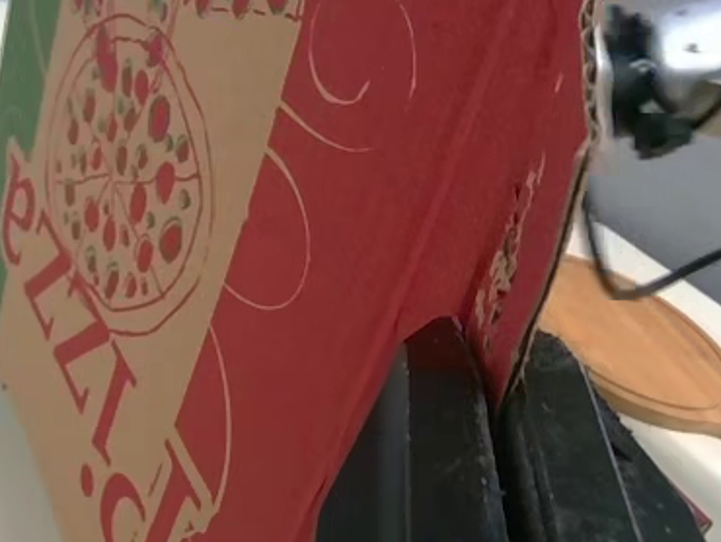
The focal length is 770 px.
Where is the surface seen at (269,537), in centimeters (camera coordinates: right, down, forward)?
(-1.6, 4.7, 13.6)

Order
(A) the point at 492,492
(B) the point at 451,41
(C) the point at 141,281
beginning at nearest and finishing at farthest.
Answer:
(A) the point at 492,492
(B) the point at 451,41
(C) the point at 141,281

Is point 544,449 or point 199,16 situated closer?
point 544,449

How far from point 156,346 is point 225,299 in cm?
3.2

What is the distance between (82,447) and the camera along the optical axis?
8.32 inches

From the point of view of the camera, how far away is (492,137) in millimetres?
100

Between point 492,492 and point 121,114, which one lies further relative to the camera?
point 121,114

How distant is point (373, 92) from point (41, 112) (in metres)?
0.15

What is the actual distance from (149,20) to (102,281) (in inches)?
2.64

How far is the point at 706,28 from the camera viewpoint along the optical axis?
1.009ft

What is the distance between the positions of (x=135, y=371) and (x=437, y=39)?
11.5 cm

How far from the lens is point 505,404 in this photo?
76 millimetres

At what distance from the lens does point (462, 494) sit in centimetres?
6.2

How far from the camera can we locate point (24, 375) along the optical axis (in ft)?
0.82

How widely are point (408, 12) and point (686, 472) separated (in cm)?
39.6

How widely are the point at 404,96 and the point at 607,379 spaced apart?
1.300 feet

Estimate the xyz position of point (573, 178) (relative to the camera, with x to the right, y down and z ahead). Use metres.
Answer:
(0.024, -0.010, 0.087)

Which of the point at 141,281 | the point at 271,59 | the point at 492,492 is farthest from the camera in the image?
the point at 141,281

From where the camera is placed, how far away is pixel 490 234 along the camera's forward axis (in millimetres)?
98

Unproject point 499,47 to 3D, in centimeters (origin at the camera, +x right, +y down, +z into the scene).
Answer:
(1.8, -2.9, 10.0)

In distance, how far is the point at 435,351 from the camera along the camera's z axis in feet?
0.28

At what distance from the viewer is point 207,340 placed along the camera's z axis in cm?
15.9

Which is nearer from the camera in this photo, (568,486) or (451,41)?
(568,486)
